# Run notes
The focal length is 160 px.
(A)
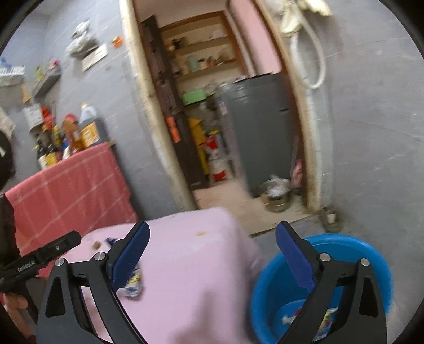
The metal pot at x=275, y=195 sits 958 millimeters from the camera.
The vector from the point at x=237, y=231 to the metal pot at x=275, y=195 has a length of 757 millimeters.
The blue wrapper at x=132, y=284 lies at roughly 181 millimeters from the camera.
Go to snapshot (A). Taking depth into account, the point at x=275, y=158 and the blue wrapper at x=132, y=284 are 1119 millimeters apart.
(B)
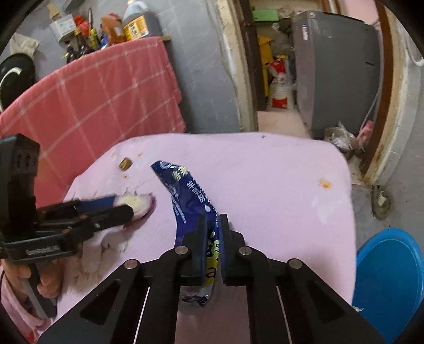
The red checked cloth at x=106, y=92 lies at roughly 302 millimeters from the camera.
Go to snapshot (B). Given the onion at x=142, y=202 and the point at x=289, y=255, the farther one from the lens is the onion at x=142, y=202.
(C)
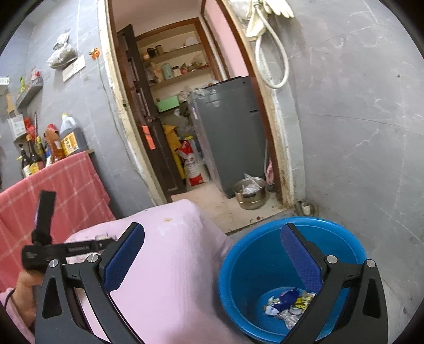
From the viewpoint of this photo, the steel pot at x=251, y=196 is 990 millimeters away.
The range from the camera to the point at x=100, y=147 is 678 millimeters.
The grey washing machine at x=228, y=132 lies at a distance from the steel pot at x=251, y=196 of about 467 millimeters.
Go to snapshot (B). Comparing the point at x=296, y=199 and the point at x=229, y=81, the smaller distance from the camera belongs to the point at x=296, y=199.
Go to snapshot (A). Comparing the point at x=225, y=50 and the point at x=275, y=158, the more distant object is the point at x=225, y=50.
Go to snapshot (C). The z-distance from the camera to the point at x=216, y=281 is 241 millimeters.
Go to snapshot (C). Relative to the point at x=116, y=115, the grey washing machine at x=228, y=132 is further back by 461 millimeters.
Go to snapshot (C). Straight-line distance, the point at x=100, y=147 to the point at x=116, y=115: 185 millimeters.
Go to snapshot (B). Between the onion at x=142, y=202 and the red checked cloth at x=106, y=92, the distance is 326 millimeters.
